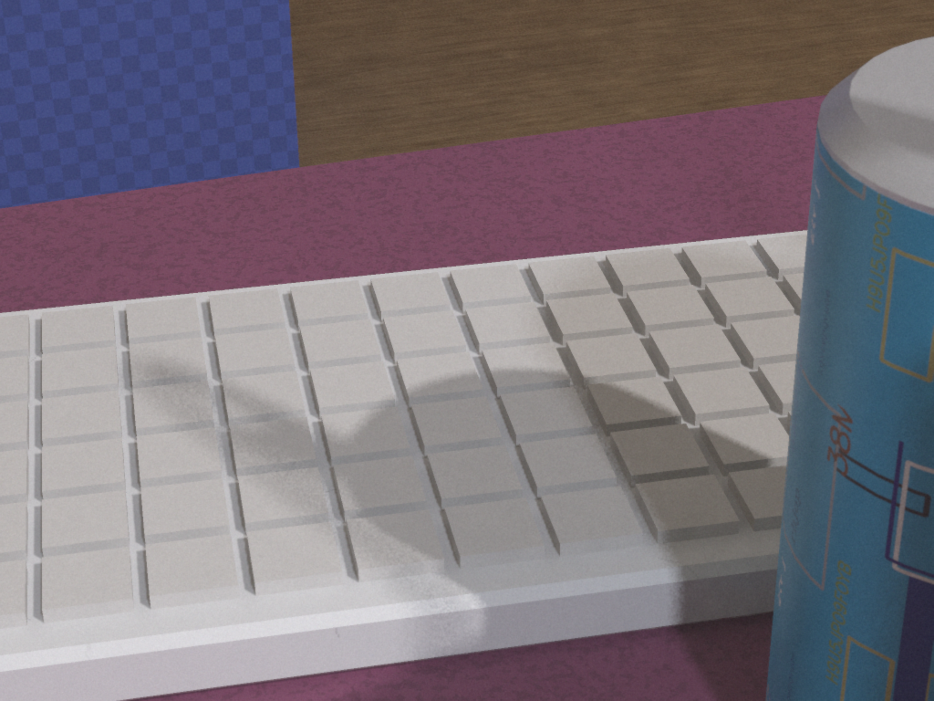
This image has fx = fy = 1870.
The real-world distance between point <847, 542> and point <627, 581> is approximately 8 centimeters.
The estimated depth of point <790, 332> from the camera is 42 centimeters.
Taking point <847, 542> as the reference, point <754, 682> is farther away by 7 centimeters.
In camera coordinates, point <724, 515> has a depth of 36 centimeters.
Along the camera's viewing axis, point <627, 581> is 35 centimeters out.
